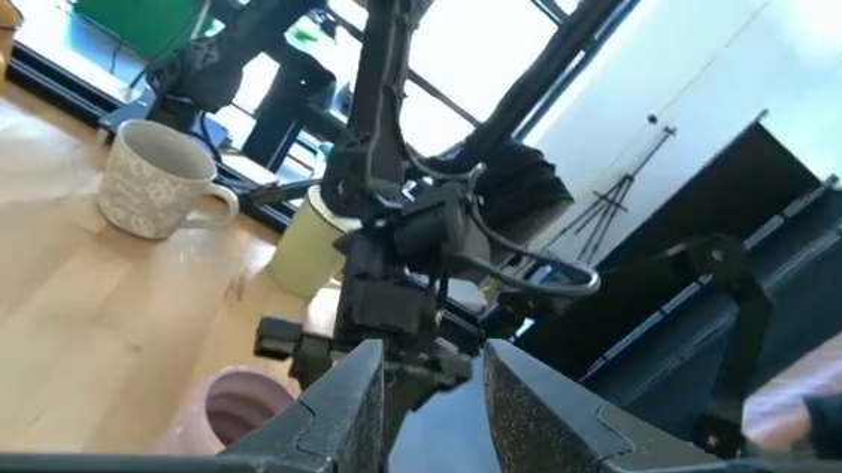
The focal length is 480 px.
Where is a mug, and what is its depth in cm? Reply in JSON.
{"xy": [167, 185], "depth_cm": 49.4}
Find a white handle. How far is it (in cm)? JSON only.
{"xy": [221, 193], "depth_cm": 54.7}
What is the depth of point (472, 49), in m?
3.45
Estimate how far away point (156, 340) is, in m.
0.45
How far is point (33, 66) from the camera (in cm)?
63.1
